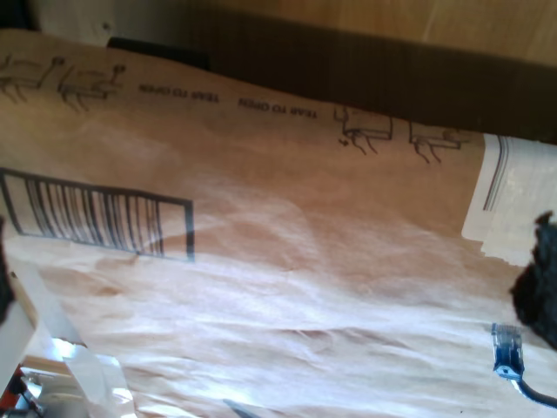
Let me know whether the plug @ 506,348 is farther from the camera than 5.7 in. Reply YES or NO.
YES

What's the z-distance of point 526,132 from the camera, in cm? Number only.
26.7

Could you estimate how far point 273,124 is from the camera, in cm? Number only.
17.8

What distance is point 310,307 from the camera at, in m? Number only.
0.237

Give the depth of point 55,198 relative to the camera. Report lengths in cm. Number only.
20.0

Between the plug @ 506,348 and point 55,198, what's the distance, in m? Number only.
0.203

